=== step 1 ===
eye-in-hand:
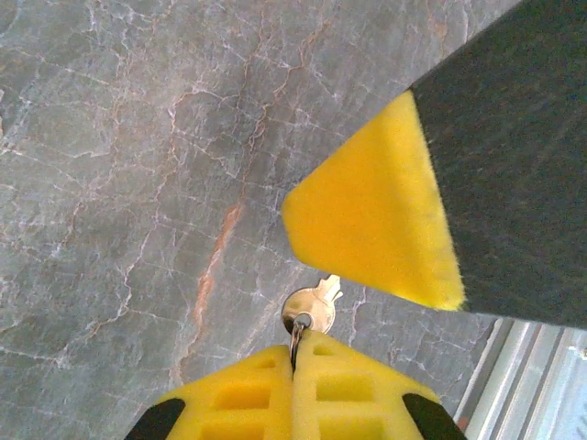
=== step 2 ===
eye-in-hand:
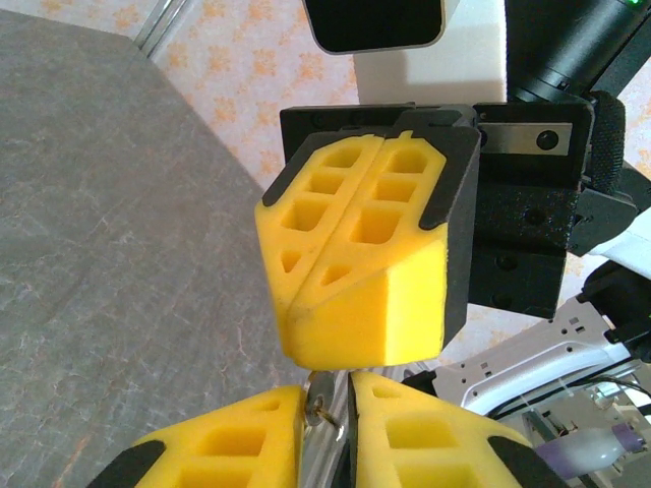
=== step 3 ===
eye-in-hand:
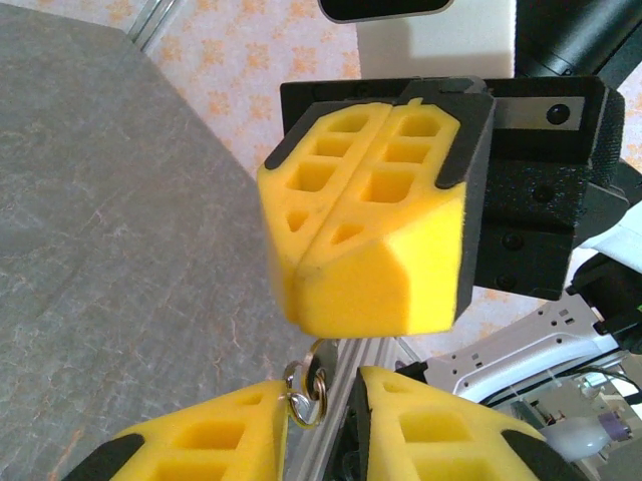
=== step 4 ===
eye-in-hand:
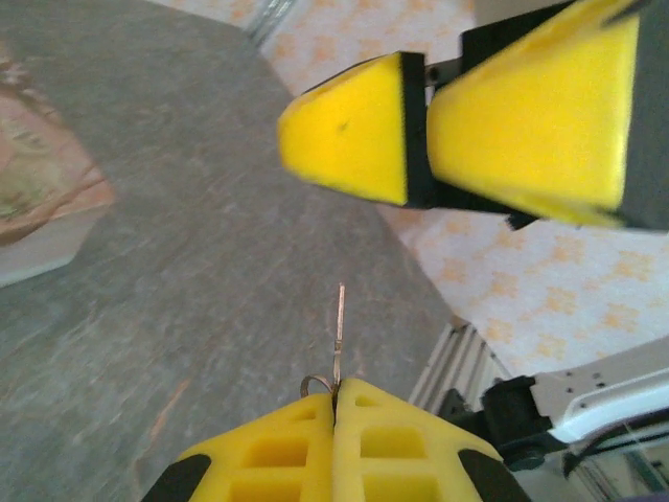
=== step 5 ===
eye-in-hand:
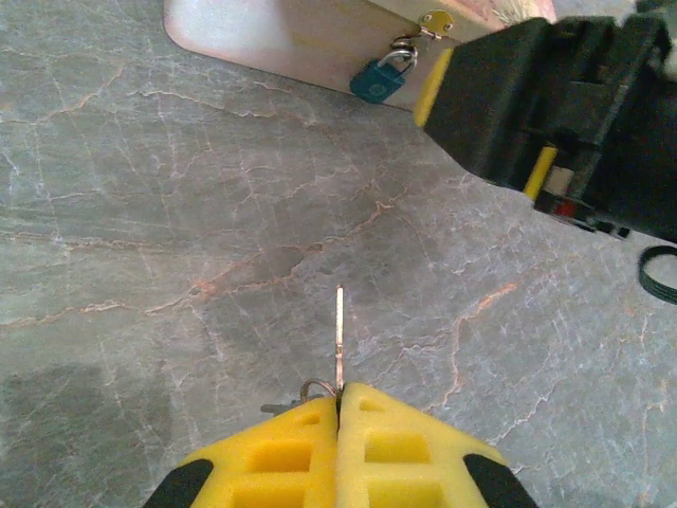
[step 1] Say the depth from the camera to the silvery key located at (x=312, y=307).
Estimated at 0.100 metres.
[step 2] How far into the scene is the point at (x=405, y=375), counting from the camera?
It's about 0.730 metres away.
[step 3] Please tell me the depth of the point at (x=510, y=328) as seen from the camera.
That's 0.441 metres.
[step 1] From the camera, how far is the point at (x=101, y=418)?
Maybe 0.134 metres.
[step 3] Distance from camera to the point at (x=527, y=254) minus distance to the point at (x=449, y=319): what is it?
Just about 0.037 metres.
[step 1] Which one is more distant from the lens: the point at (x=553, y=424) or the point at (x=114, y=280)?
Looks like the point at (x=553, y=424).
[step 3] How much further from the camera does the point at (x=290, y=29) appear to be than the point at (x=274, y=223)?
By about 0.632 metres.
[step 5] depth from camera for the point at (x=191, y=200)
Depth: 0.200 metres.
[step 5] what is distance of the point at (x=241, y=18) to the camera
Close to 0.203 metres.
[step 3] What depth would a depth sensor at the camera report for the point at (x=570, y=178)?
The depth is 0.114 metres.
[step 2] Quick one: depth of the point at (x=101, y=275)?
Approximately 0.413 metres.
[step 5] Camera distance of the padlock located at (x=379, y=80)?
Maybe 0.249 metres.
